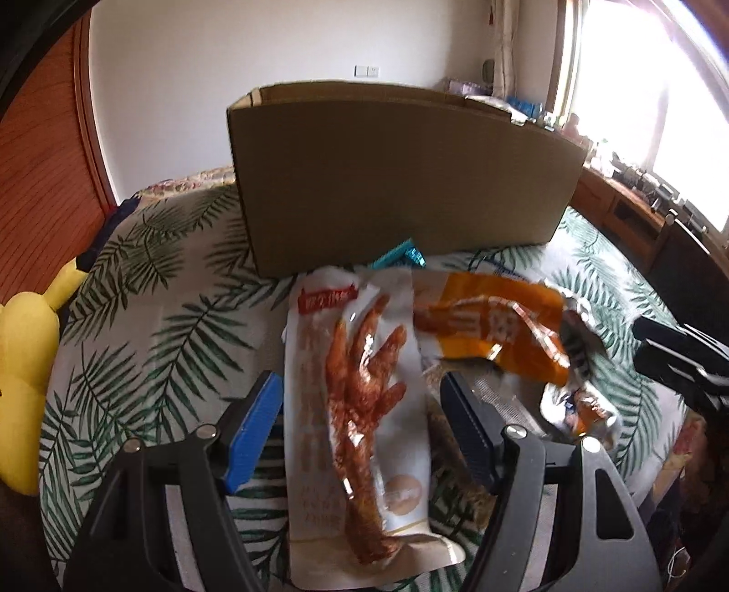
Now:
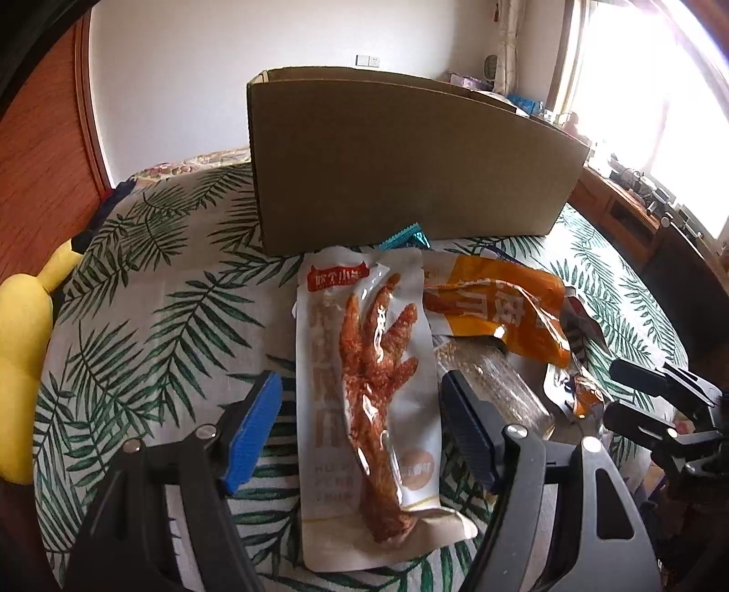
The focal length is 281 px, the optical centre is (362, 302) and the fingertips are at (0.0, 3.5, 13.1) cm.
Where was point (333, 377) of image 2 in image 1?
[321, 401]
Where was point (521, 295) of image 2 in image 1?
[515, 312]
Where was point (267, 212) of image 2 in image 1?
[256, 236]
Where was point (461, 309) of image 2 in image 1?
[453, 329]
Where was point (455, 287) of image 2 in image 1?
[447, 306]
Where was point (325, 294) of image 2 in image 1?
[314, 317]
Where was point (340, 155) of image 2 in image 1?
[325, 176]
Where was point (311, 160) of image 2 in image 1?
[296, 183]
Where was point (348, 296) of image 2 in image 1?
[336, 320]
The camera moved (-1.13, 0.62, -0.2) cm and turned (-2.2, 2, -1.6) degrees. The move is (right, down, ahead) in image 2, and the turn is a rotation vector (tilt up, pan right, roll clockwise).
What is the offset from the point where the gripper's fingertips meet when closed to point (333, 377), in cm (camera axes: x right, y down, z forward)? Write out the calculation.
In image 1: (321, 401)
Lens distortion: too large to triangulate
Depth by eye ≈ 12.0 cm
Right of the camera = (x − centre x) × depth / focal length = (333 − 362) × 12.0 / 281 = -1.2 cm
Down from the camera = (y − centre y) × depth / focal length = (377 − 302) × 12.0 / 281 = 3.2 cm
Offset = (right, down, depth) − fingertips = (-1.2, 3.2, 12.0) − (0.0, 3.5, 13.1) = (-1.2, -0.3, -1.1) cm
Would closing now pinch that exact spot? yes
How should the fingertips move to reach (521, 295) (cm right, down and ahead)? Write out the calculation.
In image 1: (515, 312)
Lens distortion: too large to triangulate
Depth by eye ≈ 13.9 cm
Right of the camera ≈ 8.9 cm
Down from the camera ≈ -0.4 cm
Offset = (right, down, depth) − fingertips = (8.9, -0.4, 13.9) − (0.0, 3.5, 13.1) = (8.9, -3.9, 0.8) cm
Would closing now pinch that exact spot? no
